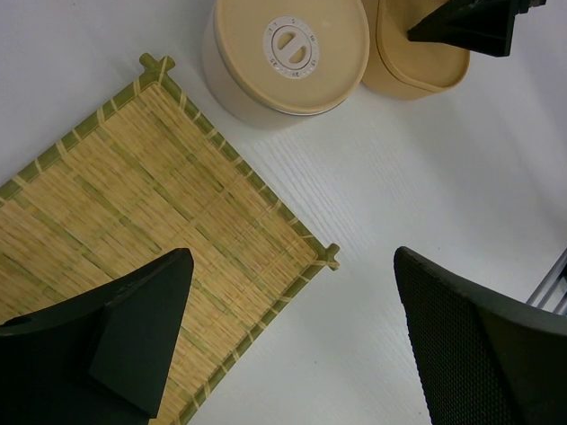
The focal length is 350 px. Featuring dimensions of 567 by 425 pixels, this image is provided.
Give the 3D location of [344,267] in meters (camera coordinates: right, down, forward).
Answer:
(0.059, 0.053, 0.339)

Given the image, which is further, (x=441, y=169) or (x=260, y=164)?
(x=441, y=169)

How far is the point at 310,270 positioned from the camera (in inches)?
11.97

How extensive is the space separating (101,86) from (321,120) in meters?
0.182

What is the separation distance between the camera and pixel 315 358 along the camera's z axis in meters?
0.330

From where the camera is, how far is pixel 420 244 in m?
0.375

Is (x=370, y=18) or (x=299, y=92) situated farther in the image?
(x=370, y=18)

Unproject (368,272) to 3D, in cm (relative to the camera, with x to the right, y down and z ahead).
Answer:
(8.6, 6.0, 35.1)

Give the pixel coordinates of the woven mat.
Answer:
[130, 203]

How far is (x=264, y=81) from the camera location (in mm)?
232

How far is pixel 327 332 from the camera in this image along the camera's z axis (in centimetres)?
33.4

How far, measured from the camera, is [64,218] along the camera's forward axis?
0.805 feet

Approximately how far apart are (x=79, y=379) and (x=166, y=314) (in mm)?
48

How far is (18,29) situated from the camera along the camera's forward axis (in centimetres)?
23.7

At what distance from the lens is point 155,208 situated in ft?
0.882

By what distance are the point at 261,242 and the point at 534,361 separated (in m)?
0.246

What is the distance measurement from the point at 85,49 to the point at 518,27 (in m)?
0.479

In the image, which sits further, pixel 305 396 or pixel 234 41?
pixel 305 396
